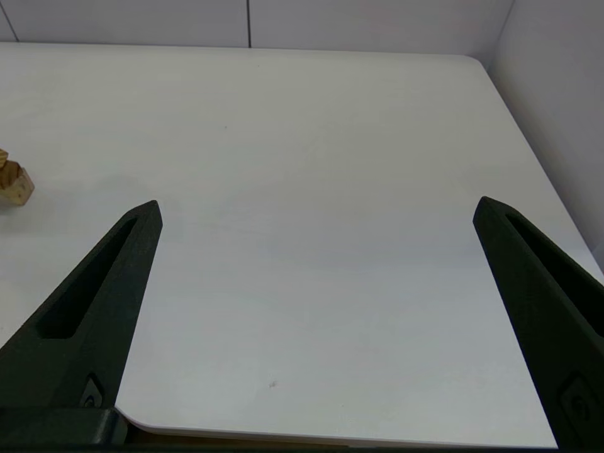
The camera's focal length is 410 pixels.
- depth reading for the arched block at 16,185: 38.9 centimeters.
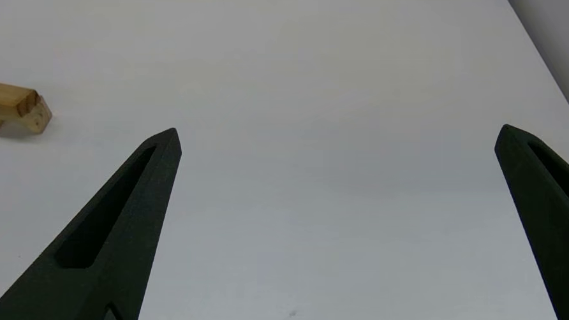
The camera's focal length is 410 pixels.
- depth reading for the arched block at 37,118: 42.2 centimeters.
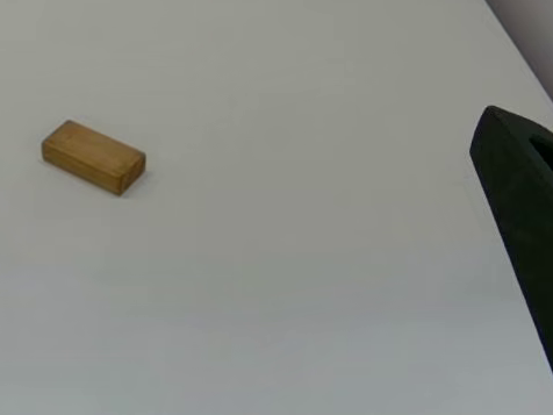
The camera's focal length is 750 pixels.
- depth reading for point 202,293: 38.7 centimeters.
